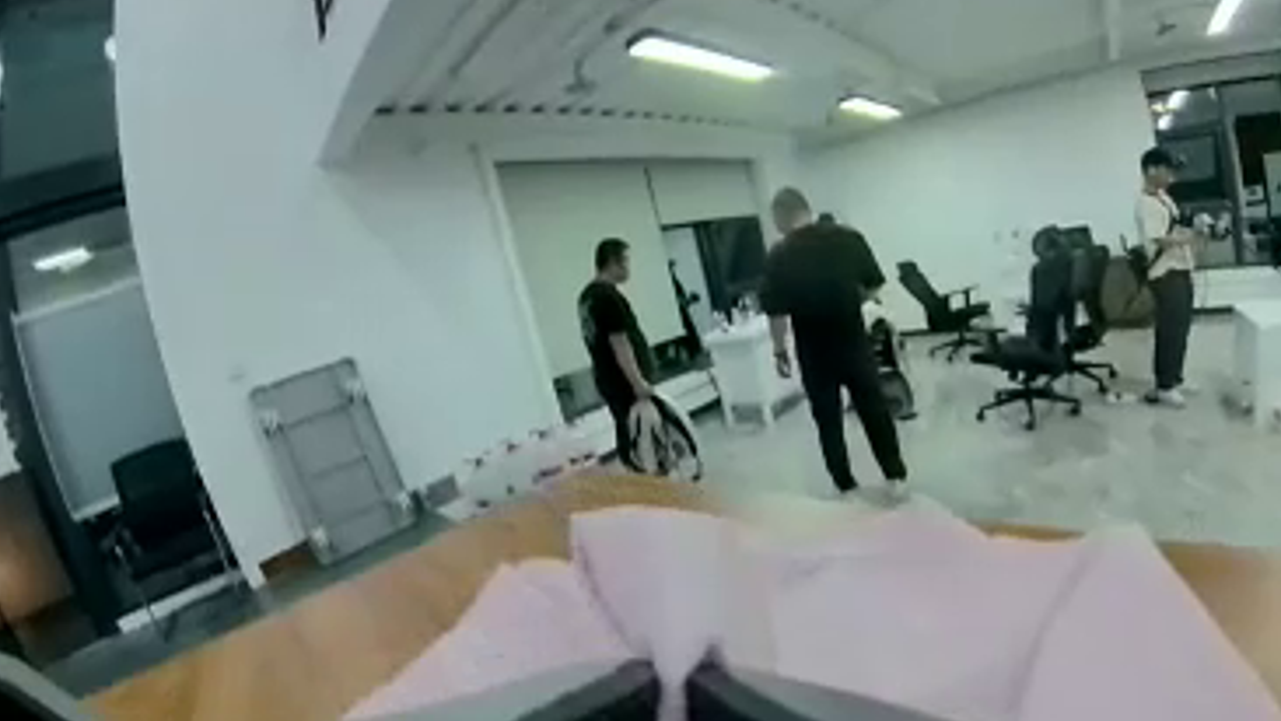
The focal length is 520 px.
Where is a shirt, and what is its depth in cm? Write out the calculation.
Position in the image: (824, 271)
Opposite edges: (824, 225), (824, 348)
Size in the image = 348 − 225 = 123 px
Physical size ≈ 58.8 cm
Depth = focal length × physical size ÷ size in the image = 520 × 58.8 ÷ 123 = 248.6 cm
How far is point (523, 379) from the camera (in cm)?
383.3
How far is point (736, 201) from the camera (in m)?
5.83
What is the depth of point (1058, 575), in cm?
25.9
